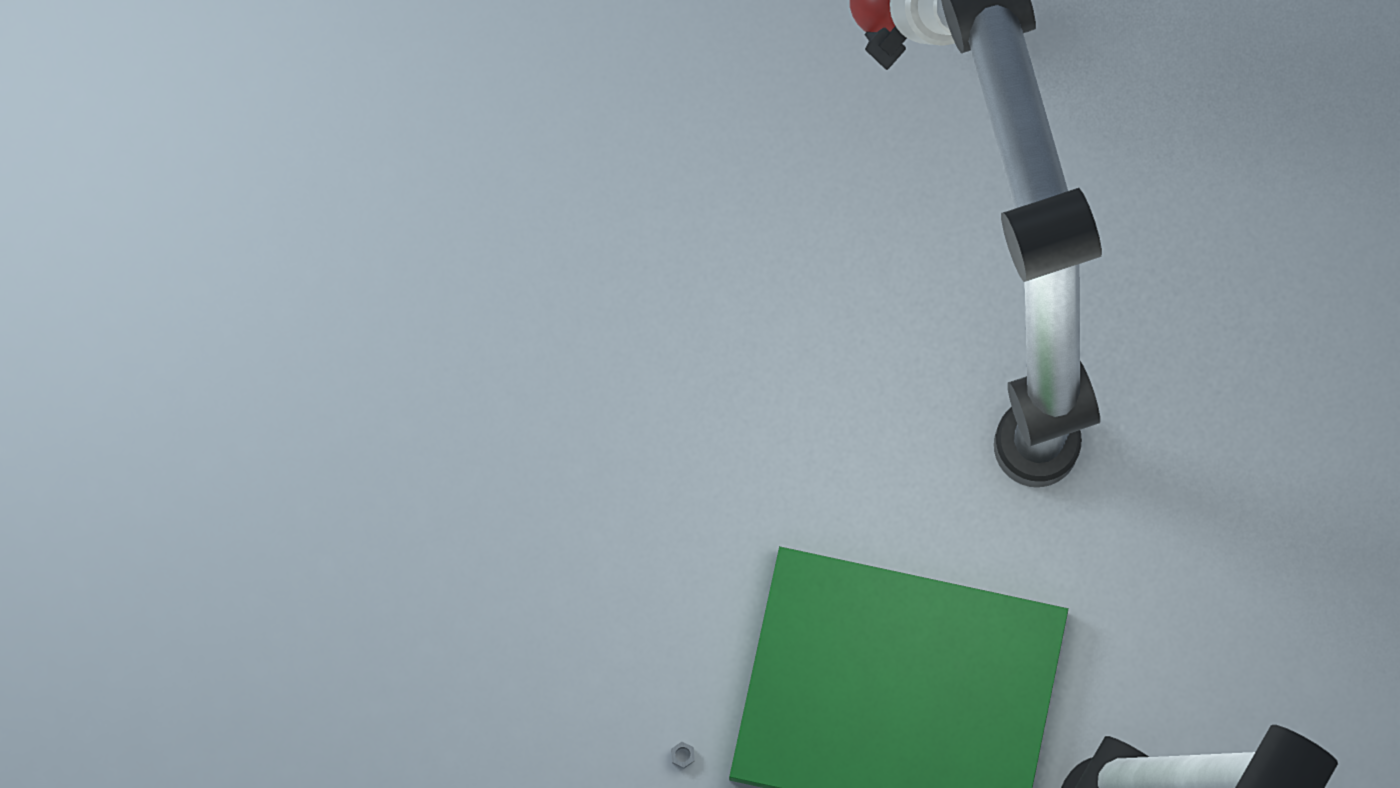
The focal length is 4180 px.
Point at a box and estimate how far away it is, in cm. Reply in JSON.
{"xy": [894, 681], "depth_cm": 353.4}
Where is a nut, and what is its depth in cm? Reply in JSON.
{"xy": [676, 749], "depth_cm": 353.6}
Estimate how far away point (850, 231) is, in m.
3.640
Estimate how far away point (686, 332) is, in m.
3.621
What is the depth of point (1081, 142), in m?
3.656
